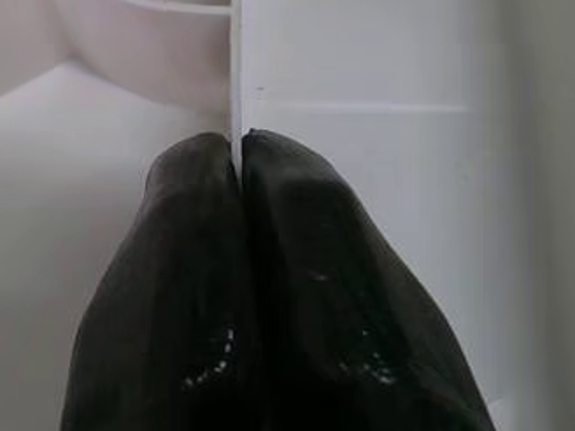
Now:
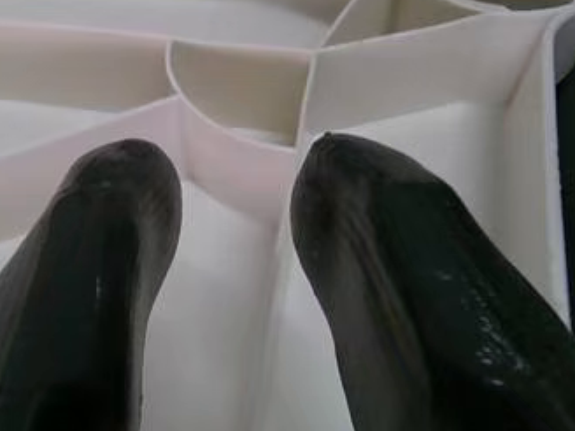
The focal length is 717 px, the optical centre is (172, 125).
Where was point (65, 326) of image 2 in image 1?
on the gripper
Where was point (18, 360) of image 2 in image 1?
on the gripper
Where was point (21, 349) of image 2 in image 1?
on the gripper
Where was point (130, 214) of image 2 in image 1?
on the gripper
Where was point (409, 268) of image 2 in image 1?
on the gripper
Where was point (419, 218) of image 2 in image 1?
on the gripper
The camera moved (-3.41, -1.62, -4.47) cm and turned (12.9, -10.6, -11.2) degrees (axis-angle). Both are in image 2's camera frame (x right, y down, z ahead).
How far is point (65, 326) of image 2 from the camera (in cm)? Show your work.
In image 1: it moves with the camera, so can't triangulate
Depth ≈ 6.2 cm
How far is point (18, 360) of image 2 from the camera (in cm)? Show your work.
In image 1: it moves with the camera, so can't triangulate
Depth ≈ 6.1 cm
